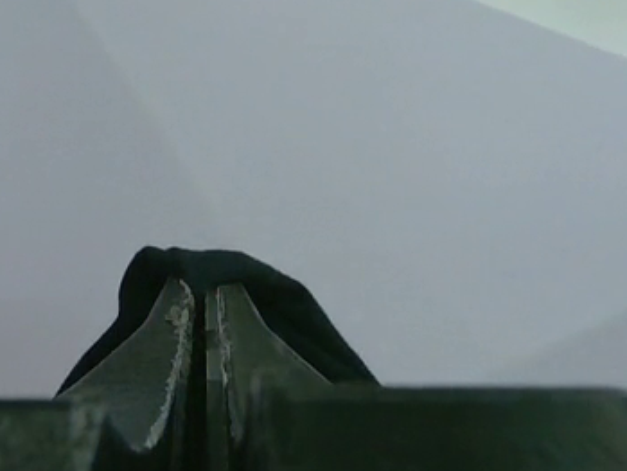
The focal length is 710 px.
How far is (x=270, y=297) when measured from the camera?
0.140m

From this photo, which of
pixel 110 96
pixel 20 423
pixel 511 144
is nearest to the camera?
pixel 20 423

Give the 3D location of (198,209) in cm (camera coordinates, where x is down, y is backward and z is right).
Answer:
(-3.0, -78.9, -13.0)

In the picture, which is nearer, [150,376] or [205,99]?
[150,376]

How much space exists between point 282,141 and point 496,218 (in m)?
0.276

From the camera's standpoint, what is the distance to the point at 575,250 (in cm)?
90.5

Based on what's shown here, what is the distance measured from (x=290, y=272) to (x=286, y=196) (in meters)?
0.090

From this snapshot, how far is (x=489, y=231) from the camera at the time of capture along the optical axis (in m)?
0.873

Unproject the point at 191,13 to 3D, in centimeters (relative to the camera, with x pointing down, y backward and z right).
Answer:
(-23.8, -73.7, -13.1)

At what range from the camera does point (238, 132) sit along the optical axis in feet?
2.554

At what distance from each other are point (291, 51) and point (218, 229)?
0.215m

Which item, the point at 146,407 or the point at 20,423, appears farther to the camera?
the point at 146,407

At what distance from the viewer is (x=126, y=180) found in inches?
30.03

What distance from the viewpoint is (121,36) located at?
2.382 ft

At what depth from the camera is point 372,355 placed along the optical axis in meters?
0.879

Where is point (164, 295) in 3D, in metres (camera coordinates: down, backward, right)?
(0.011, -0.128, -0.027)

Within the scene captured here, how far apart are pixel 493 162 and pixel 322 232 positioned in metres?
0.217

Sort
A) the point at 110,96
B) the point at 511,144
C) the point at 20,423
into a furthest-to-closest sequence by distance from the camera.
the point at 511,144, the point at 110,96, the point at 20,423

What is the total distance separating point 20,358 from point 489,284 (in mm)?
563

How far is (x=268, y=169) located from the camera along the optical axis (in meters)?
0.796

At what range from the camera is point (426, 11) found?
0.793m

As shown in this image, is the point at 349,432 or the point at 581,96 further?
the point at 581,96

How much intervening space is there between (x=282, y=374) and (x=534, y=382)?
2.967 ft
